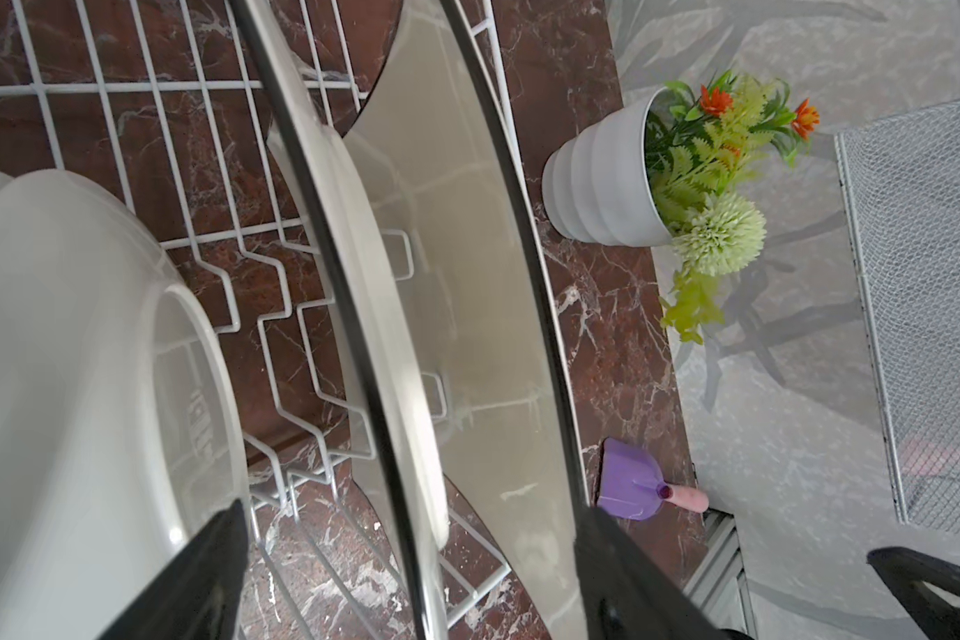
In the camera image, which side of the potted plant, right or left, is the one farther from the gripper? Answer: right
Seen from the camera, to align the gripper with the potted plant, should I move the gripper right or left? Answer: right
